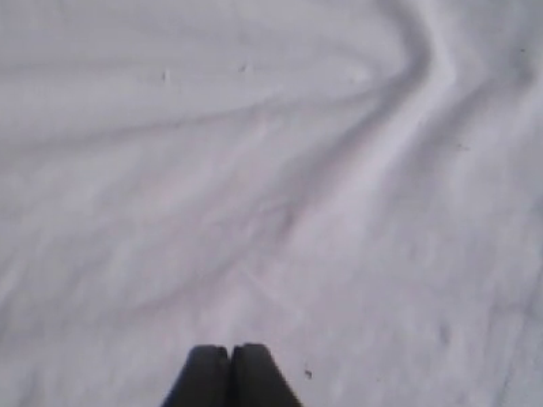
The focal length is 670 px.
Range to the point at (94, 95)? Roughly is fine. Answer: Depth: 30 centimeters.
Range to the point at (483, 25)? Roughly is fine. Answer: Depth: 29 centimeters.
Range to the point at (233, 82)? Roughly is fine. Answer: Depth: 30 centimeters.
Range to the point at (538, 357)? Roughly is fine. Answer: Depth: 26 centimeters.
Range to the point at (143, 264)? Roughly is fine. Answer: Depth: 29 centimeters.
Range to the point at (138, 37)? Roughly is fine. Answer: Depth: 31 centimeters.
